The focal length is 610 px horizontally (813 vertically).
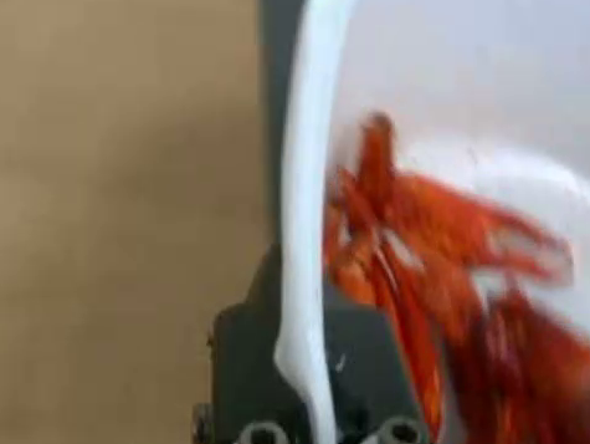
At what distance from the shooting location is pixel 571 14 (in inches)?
8.45

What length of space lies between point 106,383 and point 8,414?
3.2 cm

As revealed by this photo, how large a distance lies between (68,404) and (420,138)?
0.140 m

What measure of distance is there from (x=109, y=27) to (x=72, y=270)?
0.345ft

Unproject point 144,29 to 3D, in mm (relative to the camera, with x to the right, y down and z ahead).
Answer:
(-71, -68, 286)

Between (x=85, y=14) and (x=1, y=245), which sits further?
(x=85, y=14)

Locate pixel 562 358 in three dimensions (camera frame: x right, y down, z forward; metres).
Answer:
(0.086, 0.034, 0.204)

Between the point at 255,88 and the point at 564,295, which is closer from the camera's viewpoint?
the point at 564,295

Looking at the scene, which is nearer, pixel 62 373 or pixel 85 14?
pixel 62 373

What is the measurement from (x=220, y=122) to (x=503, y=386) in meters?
0.140

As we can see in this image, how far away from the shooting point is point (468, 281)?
21.4 cm

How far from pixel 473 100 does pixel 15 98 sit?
18.2 centimetres

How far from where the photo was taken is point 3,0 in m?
0.277

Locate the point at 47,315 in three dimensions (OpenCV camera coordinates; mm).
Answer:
(-87, 24, 204)

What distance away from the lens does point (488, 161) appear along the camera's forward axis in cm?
23.2

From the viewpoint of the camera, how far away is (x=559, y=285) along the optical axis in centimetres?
22.6

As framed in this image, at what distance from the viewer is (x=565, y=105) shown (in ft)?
0.751

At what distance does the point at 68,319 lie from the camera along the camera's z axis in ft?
0.674

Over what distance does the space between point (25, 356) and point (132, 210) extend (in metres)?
0.060

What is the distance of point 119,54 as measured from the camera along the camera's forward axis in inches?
10.84

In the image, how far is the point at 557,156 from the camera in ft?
0.771
